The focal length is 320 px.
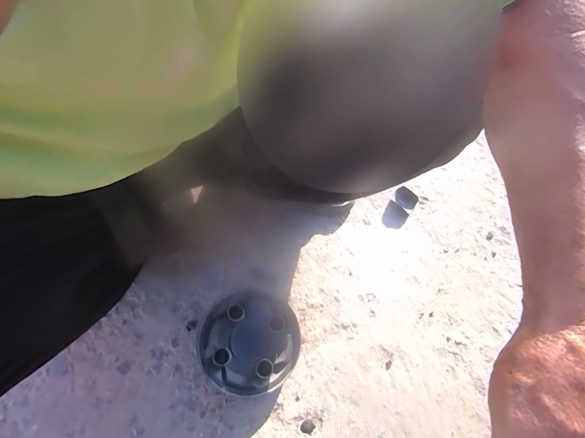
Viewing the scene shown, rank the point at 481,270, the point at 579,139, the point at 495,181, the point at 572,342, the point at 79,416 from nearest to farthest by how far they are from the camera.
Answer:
the point at 572,342 < the point at 579,139 < the point at 79,416 < the point at 481,270 < the point at 495,181

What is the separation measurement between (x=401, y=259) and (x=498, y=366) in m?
0.448

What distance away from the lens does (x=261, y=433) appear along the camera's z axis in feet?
1.643

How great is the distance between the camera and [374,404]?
522 millimetres

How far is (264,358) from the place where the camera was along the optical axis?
1.697 feet

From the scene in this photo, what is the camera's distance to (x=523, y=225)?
216 mm

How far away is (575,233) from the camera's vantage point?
182 millimetres

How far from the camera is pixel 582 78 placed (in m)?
0.196

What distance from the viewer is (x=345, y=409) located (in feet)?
1.702

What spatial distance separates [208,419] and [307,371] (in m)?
0.171

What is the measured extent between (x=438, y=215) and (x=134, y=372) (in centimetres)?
63.3

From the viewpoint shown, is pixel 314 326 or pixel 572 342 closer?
pixel 572 342

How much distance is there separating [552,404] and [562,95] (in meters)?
0.180

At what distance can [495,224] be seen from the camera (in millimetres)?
664

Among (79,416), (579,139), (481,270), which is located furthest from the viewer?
(481,270)

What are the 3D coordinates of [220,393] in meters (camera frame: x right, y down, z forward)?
(-0.117, 0.284, 0.518)

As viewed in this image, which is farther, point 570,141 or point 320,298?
point 320,298

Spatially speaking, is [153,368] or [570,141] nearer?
[570,141]

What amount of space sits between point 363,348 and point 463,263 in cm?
26.2

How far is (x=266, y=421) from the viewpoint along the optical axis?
508mm

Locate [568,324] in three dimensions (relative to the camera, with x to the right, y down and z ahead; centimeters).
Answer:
(15.0, 5.7, 17.3)

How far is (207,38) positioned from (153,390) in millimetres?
527

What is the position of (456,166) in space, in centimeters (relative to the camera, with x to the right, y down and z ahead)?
(36.8, -11.7, 71.7)
